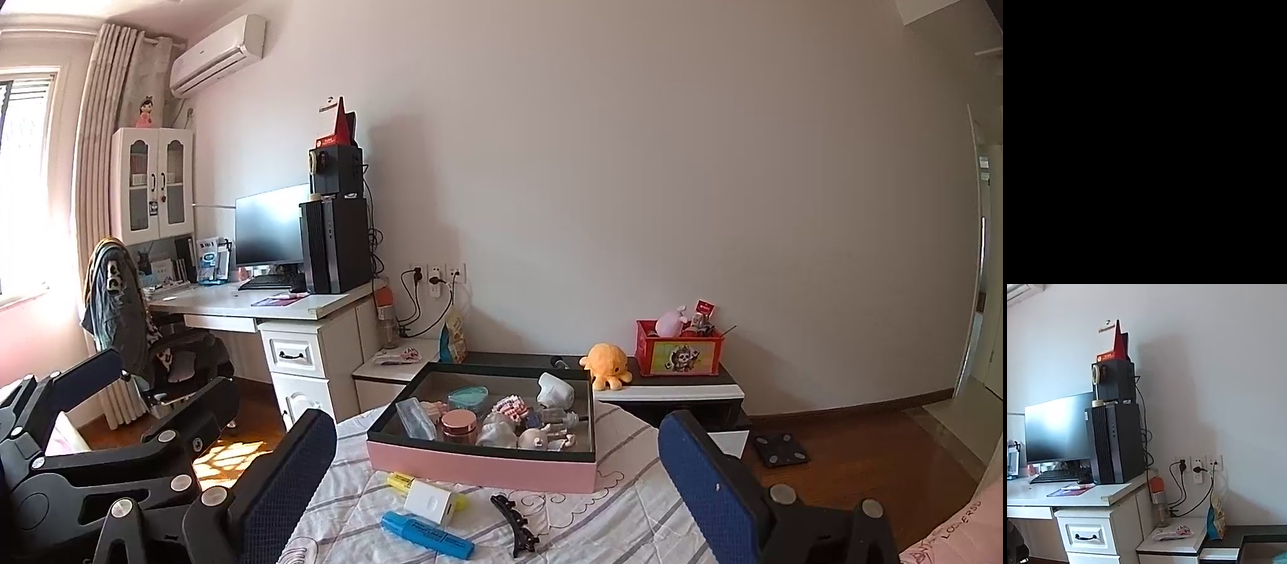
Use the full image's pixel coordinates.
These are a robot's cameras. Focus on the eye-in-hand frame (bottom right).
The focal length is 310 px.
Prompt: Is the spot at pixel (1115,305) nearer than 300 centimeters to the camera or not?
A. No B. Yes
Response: B. Yes

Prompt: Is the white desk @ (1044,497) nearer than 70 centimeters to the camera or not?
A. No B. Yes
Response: A. No

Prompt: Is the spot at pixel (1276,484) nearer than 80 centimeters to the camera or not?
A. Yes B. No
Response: B. No

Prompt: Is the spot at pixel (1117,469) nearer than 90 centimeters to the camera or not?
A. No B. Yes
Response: A. No

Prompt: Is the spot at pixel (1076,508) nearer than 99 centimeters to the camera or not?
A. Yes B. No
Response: B. No

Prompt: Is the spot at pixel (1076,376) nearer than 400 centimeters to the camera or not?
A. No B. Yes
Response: B. Yes

